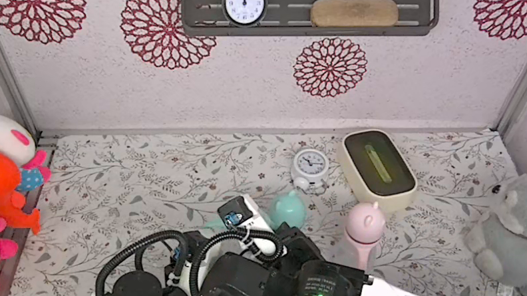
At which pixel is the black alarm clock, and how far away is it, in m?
(245, 1), 0.914 m
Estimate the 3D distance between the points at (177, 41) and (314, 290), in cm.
76.5
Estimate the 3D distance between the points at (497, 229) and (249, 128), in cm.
61.9
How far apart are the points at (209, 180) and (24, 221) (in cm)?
40.3
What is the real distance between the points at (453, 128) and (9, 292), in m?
1.095
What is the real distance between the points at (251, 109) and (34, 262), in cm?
60.7
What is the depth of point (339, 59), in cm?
113.4
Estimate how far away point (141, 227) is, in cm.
106.4
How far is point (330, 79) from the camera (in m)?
1.178
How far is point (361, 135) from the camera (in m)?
1.143
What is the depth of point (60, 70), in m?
1.130
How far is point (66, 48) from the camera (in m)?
1.093
